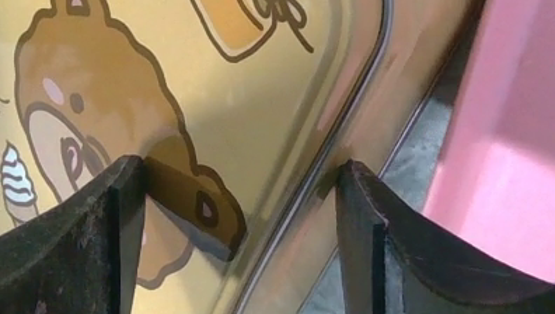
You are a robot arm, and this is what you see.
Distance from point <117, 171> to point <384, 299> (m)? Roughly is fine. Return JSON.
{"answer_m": 0.07}
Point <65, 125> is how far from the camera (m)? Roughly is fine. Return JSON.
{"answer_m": 0.16}
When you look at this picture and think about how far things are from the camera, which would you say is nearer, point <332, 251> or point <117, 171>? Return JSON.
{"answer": "point <117, 171>"}
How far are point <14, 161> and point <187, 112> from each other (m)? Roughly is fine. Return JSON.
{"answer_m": 0.08}
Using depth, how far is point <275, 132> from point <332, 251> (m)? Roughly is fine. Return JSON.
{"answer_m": 0.08}
